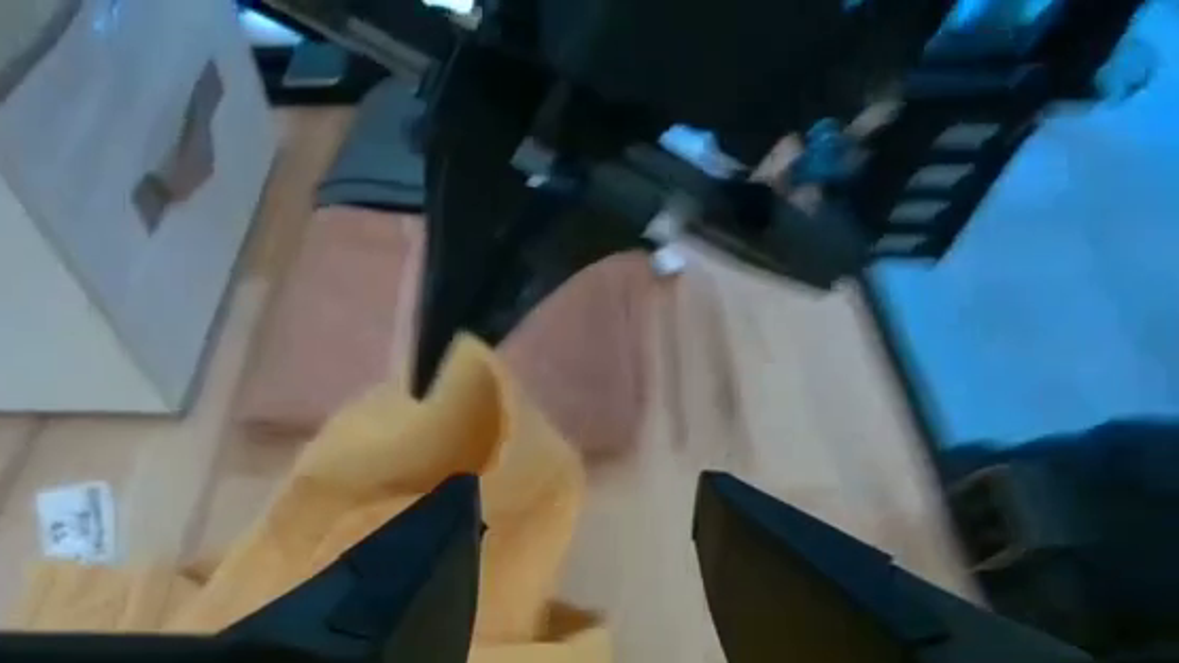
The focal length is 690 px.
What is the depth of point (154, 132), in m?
0.363
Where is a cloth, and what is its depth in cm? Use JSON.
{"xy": [336, 338], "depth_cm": 43.2}
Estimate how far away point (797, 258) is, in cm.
19.1
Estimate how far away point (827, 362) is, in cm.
44.0
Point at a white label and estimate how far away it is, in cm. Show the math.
Position in the image: (77, 511)
Endpoints: (38, 527), (114, 520)
Size in the image = √((114 - 38)² + (527 - 520)²) = 76 px
Physical size ≈ 4.2 cm
Depth = focal length × physical size / size in the image = 690 × 4.2 / 76 = 38.1 cm
